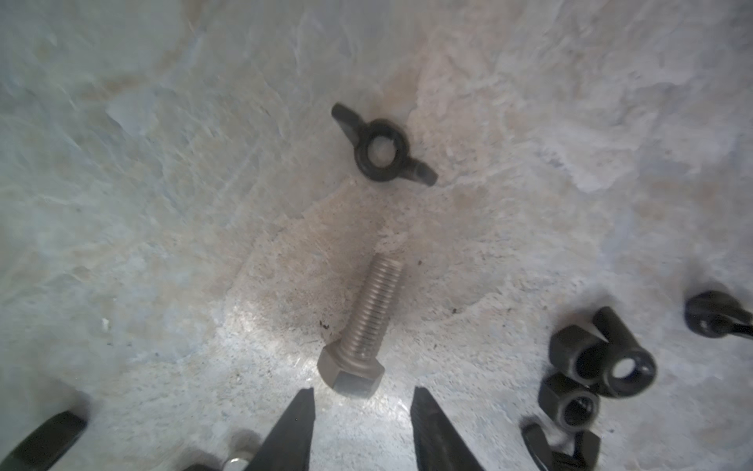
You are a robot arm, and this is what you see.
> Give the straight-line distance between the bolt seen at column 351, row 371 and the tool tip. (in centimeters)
1.5 centimeters
